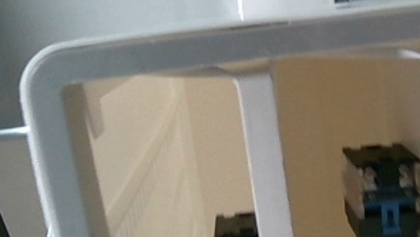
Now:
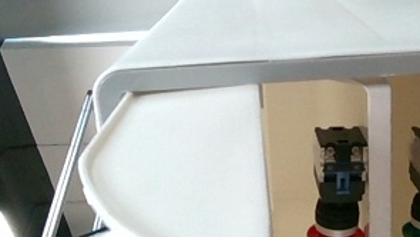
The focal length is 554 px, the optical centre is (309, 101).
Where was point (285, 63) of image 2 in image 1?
[315, 19]
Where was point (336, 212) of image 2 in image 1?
out of view
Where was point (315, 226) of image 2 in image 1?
out of view
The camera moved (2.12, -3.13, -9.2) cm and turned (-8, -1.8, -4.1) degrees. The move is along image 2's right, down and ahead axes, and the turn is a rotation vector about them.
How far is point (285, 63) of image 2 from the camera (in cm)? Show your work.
Same point in image 1: (315, 19)
Lens distortion: small
With the camera's turn undone = (315, 19) rotated by (8, 1.8, 4.1) degrees = (342, -61)
Parallax in y = -61 - 63 = -124 px
Pixels from centre = -61 - 101 = -162 px
Depth = (focal length * move down - pixels from centre * move ahead) / parallax = (554 * (-3.13) - (-162) * (-9.2)) / (-124) = (-1734.02 - 1490.4) / (-124) = -3224.42 / (-124) = 26.0 cm
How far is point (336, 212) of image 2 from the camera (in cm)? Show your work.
Same point in image 1: out of view, so can't triangulate
Depth: about 35.8 cm
